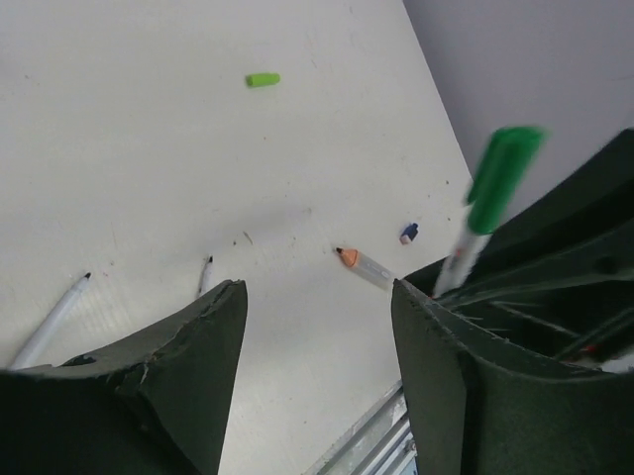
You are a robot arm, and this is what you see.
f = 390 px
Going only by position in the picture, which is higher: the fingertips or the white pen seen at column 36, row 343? the fingertips
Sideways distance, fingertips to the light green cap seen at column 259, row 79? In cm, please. left: 7.0 centimeters
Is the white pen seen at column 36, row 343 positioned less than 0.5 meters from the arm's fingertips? yes
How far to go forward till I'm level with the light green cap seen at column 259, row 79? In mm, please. 332 millimeters
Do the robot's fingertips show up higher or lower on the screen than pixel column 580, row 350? higher
